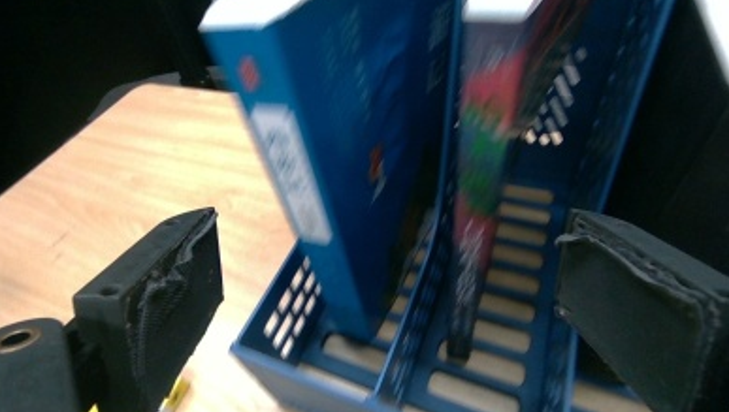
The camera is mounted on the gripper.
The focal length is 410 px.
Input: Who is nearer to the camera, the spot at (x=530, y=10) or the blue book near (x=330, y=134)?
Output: the spot at (x=530, y=10)
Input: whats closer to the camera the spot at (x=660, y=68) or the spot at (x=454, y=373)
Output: the spot at (x=660, y=68)
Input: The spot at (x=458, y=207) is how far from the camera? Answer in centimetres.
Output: approx. 17.5 centimeters
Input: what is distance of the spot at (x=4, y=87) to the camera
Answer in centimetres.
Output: approx. 123.9 centimeters
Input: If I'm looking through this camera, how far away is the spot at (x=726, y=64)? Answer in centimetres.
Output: approx. 13.2 centimeters
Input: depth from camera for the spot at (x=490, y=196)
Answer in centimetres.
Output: approx. 16.4 centimeters
